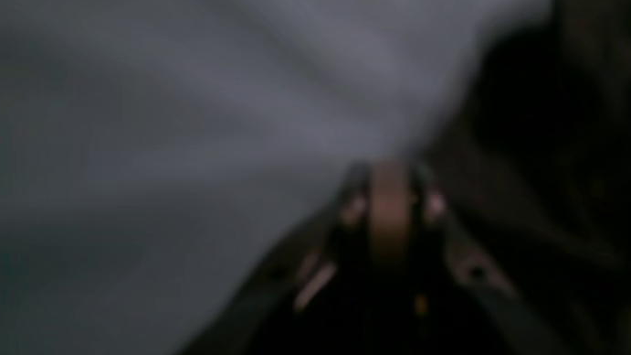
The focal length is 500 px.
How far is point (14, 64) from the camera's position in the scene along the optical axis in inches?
6.82

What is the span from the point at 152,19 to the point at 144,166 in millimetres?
51

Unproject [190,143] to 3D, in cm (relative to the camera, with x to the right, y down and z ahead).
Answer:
(-4.0, -1.1, 17.5)

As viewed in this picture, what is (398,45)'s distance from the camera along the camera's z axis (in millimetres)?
200

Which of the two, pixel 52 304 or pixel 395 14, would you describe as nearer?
pixel 52 304

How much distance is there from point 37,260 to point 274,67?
0.320ft

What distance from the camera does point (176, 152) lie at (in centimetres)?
17.3

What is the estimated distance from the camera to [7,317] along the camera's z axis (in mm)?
152

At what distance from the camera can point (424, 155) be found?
18.5cm

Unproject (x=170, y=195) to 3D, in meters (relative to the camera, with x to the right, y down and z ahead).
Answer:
(-0.046, 0.006, 0.169)

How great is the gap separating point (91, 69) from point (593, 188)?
18.5cm

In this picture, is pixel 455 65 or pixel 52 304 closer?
pixel 52 304

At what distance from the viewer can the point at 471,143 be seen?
187 millimetres

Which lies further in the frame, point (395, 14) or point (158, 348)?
point (395, 14)

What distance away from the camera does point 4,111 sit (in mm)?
168

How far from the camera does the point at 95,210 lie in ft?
0.538

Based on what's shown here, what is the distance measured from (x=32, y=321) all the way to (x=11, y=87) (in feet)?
0.236

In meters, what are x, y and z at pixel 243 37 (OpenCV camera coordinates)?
(-0.024, -0.049, 0.189)

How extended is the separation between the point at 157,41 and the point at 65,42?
0.090 ft

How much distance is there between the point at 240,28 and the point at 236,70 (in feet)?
0.053

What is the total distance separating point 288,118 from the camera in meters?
0.183
